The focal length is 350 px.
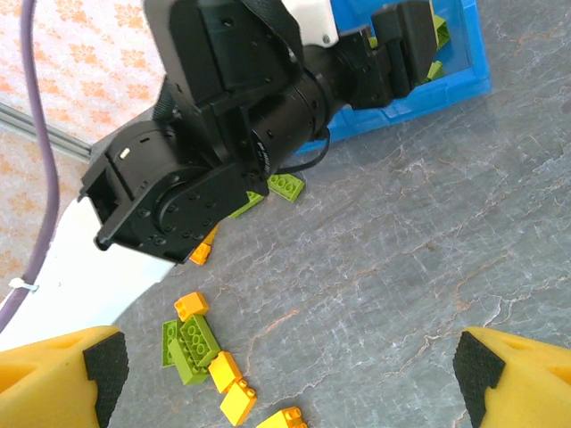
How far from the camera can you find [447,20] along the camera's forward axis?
1.446 feet

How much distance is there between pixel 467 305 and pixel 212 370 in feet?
1.049

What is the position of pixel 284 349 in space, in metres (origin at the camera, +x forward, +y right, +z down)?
(0.426, -0.006, 0.170)

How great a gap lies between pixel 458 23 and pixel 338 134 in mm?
202

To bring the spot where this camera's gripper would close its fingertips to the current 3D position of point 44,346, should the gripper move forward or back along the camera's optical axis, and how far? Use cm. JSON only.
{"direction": "back", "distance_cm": 1.7}

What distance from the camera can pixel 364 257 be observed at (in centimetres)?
40.8

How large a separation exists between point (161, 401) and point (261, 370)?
18.8 centimetres

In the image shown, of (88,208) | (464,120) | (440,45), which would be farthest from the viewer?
(440,45)

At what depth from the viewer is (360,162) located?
451mm

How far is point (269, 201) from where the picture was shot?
51.3 cm

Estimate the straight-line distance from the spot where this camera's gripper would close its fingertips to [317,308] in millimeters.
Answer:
339

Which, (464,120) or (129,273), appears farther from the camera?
(464,120)

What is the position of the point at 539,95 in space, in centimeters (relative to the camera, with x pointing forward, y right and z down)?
(36.0, 26.1, -12.0)

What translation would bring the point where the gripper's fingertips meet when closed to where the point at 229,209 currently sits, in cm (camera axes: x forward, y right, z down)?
(12.1, -3.7, -3.6)

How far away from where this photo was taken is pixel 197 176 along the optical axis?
0.193 m

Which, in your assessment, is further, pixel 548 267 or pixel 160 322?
pixel 160 322

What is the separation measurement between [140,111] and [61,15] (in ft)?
0.826

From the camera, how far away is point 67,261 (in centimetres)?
19.6

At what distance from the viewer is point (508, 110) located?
14.61 inches

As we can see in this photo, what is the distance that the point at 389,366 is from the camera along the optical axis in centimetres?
35.7

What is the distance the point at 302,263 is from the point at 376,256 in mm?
99

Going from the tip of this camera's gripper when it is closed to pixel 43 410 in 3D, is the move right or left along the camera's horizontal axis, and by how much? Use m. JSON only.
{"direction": "left", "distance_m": 0.045}

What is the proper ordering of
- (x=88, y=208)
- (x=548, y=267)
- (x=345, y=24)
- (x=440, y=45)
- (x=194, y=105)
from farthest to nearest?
(x=345, y=24) > (x=440, y=45) > (x=548, y=267) > (x=88, y=208) > (x=194, y=105)

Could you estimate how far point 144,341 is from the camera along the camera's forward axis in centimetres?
56.6

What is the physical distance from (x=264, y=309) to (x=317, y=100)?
30.7 cm

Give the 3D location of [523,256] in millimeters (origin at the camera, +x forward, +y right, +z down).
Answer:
(324, 220, 43)

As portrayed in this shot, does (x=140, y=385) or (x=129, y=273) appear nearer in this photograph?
(x=129, y=273)
